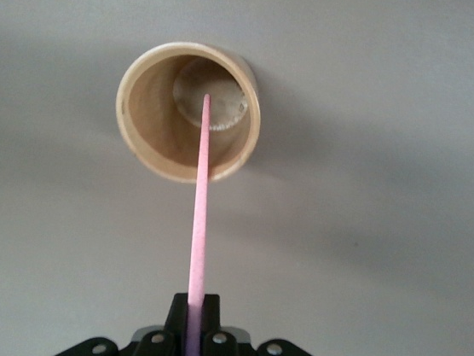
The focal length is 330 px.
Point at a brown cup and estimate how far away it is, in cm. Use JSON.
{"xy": [164, 86], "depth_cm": 26.6}
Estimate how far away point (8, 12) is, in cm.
29.3
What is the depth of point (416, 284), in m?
0.359
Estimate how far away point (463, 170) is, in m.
0.306
